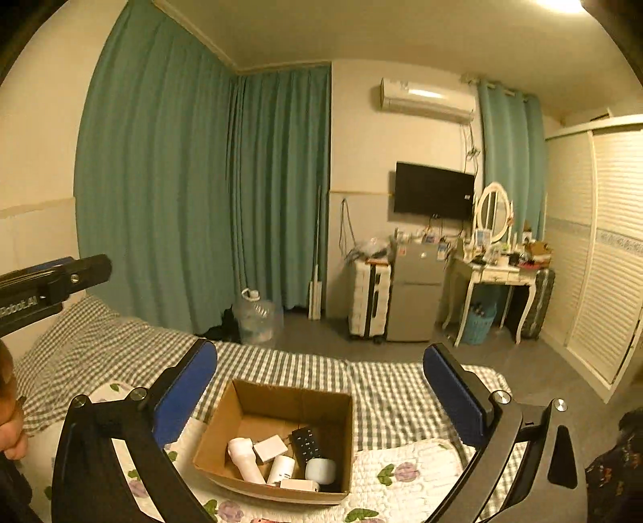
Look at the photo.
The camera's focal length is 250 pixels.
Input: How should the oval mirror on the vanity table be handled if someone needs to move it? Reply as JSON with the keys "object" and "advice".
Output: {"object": "oval mirror", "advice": "Clear the items around it first, then hold it firmly by the frame and keep it upright, without pressing on the glass."}
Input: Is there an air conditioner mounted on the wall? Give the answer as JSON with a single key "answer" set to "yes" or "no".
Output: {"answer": "yes"}
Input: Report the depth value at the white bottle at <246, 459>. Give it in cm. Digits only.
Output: 30.3
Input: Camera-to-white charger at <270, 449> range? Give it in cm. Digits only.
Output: 33.7
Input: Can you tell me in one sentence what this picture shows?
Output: A gripper with blue pads reaches over a bed holding an open cardboard box of small, mostly white items, in a bedroom with teal curtains, a wall-mounted TV and a white vanity table.
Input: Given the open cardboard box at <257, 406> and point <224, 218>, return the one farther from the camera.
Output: point <224, 218>
